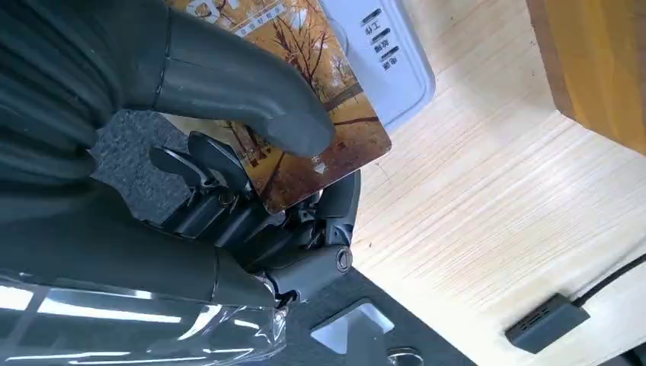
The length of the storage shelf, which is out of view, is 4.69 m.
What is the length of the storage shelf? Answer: The length of the storage shelf is 4.69 m.
Distance to the spot at (x=439, y=310) exceeds distance to the spot at (x=579, y=65) by how much? Tell me briefly. Answer: The gap is 151mm.
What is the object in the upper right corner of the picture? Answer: It is a brown wooden object with a flat surface.
Distance of the card at (x=349, y=131) relative to the spot at (x=354, y=163)? Tell me briefly. Answer: Looks like 13mm.
What's the camera's distance to the card at (x=349, y=131)? Tell me briefly. Answer: It's roughly 126mm from the lens.
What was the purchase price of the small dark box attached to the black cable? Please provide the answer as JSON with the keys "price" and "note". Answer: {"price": null, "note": "The price cannot be determined from the photo."}
Which is the closer of the two, the spot at (x=554, y=233) or the spot at (x=567, y=20)? Tell me briefly. Answer: That's the spot at (x=567, y=20).
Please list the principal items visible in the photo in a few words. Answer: Black robotic hand, picture card, pale plastic device, wooden table, wooden object, dark box with cable.
